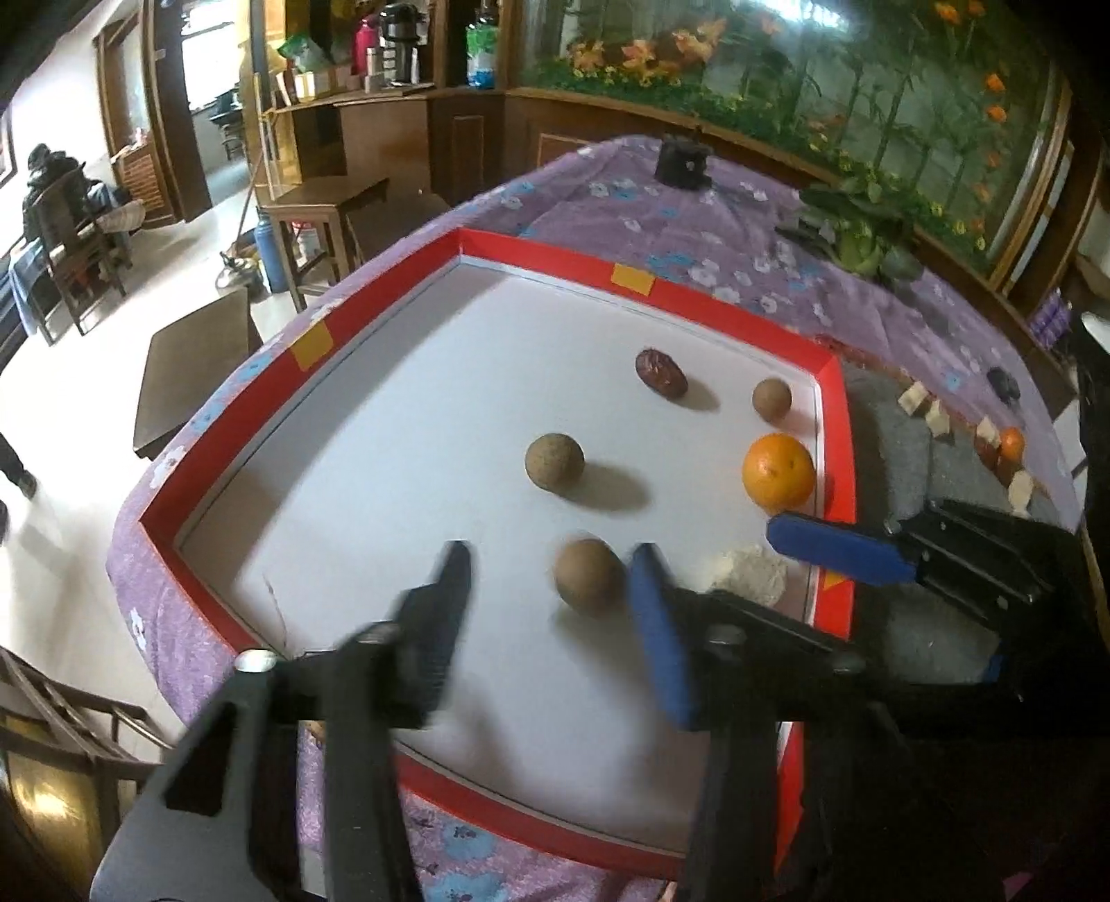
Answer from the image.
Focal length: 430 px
Would rotating the camera to the right push the red-rimmed white tray at <379, 443> further from the centre of view? Answer in JSON.
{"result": "yes"}

Which side of the orange fruit at <780, 477> would I tap, right or left as seen in the image, to move it farther from the round brown fruit at <587, 571>? Answer in JSON.
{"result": "left"}

Gust hitting the orange fruit at <780, 477> on its outward-facing side: would it move right or left in the photo? Answer in JSON.
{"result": "left"}

